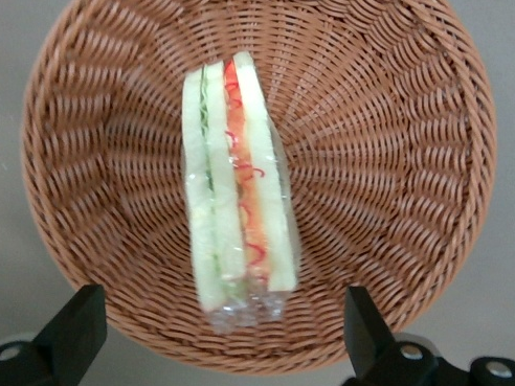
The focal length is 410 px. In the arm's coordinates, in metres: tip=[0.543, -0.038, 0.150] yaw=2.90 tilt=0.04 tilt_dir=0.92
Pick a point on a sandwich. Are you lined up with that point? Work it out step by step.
Sandwich: at (236, 189)
Going straight down, the gripper lands at: (232, 264)
Offset right in the image ≈ 0.000 m
Offset up in the image ≈ 0.029 m
Image right, in the arm's axes = (cos(yaw), sin(yaw)) = (cos(2.90), sin(2.90)) = (-0.971, 0.239)
Image up, in the arm's axes = (-sin(yaw), cos(yaw)) = (-0.239, -0.971)
Move = offset right × image right + offset up × image up = 0.000 × (-0.971, 0.239) + 0.029 × (-0.239, -0.971) = (-0.007, -0.028) m
Target = tip + move = (0.543, -0.038) + (-0.007, -0.028) = (0.536, -0.066) m
Distance to move = √((-0.007)² + (-0.028)²) = 0.029 m
Lined up (within 0.02 m)? 0.029 ≥ 0.02, so no
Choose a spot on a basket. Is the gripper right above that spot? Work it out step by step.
Basket: at (392, 115)
Going straight down, the gripper lands at: (232, 264)
Offset right in the image ≈ 0.104 m
Offset up in the image ≈ 0.059 m
Image right, in the arm's axes = (cos(yaw), sin(yaw)) = (cos(2.90), sin(2.90)) = (-0.971, 0.239)
Image up, in the arm's axes = (-sin(yaw), cos(yaw)) = (-0.239, -0.971)
Move = offset right × image right + offset up × image up = 0.104 × (-0.971, 0.239) + 0.059 × (-0.239, -0.971) = (-0.115, -0.032) m
Target = tip + move = (0.543, -0.038) + (-0.115, -0.032) = (0.428, -0.070) m
Distance to move = √((-0.115)² + (-0.032)²) = 0.119 m
Lined up (within 0.02 m)? 0.119 ≥ 0.02, so no
